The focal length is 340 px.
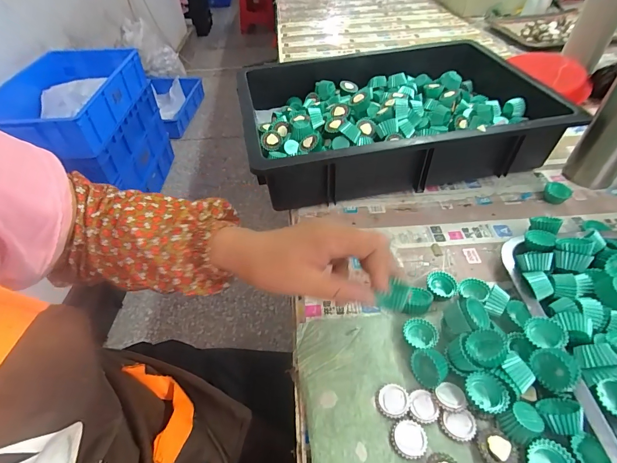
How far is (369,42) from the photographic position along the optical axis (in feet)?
3.44

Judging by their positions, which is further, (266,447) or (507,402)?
(266,447)

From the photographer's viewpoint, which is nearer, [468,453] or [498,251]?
[468,453]

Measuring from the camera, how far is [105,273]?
35.6 cm

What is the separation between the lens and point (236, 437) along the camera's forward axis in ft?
1.17

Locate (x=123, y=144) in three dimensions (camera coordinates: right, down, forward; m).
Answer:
(-0.779, -0.365, 1.447)

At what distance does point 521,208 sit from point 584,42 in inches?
17.96

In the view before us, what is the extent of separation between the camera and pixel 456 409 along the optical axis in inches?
11.27

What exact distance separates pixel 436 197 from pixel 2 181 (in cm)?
47.0

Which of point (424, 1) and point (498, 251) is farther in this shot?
point (424, 1)

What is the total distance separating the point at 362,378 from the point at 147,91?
1.75m

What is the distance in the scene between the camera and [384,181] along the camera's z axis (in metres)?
0.48

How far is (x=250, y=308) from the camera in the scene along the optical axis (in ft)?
4.15

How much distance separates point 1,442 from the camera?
0.602 ft

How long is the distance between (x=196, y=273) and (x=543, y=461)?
1.085 feet

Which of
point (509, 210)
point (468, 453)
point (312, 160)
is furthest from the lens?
point (509, 210)

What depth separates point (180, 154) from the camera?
2.18 meters

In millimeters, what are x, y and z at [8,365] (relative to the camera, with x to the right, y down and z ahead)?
(-171, 76, 196)

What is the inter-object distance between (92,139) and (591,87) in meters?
1.45

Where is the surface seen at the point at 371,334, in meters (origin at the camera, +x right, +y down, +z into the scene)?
(0.064, 0.104, 0.348)

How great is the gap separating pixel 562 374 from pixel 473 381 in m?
0.07

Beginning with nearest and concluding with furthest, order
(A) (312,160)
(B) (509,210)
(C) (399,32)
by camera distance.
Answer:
(A) (312,160), (B) (509,210), (C) (399,32)

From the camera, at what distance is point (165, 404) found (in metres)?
0.35
